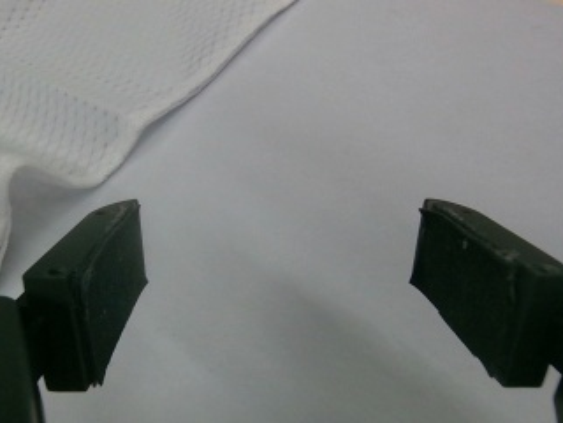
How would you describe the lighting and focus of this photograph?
The lighting is soft and somewhat dim, and the image is slightly soft and grainy.
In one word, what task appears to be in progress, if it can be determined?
Unclear
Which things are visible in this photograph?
Two dark gripper fingers, a white textured fabric and a plain pale surface are visible.
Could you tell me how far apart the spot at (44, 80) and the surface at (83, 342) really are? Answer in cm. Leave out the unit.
18.9
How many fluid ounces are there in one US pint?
16 fluid ounces
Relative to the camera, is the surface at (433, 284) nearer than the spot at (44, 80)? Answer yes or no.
Yes.
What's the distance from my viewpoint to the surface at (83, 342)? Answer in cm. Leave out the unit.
6.6
